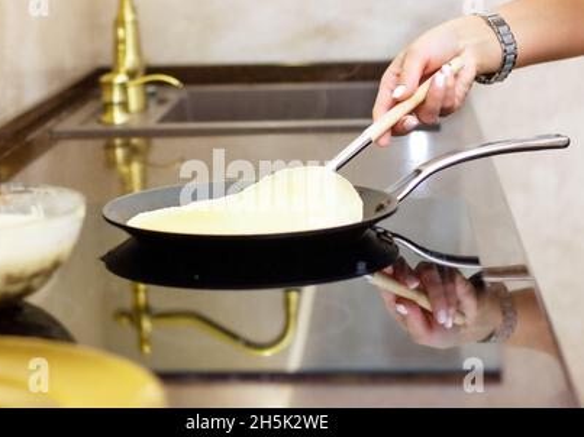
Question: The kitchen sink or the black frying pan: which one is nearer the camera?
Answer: The black frying pan.

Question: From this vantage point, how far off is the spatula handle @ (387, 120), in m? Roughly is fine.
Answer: 1.5 metres.

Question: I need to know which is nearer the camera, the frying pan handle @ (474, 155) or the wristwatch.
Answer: The frying pan handle.

